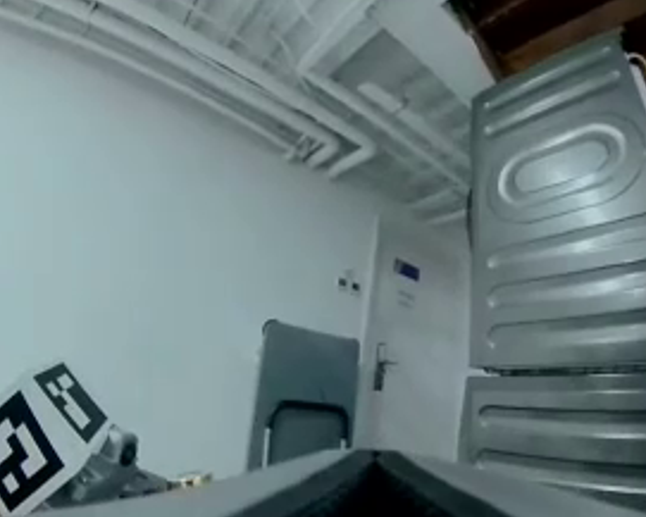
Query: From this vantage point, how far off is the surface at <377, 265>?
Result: 267 cm
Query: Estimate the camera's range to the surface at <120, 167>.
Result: 183 cm
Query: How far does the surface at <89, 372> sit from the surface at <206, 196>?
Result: 111 cm
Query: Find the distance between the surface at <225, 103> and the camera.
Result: 216 cm
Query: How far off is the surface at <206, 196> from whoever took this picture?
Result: 206 cm
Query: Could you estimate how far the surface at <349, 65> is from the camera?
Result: 202 cm
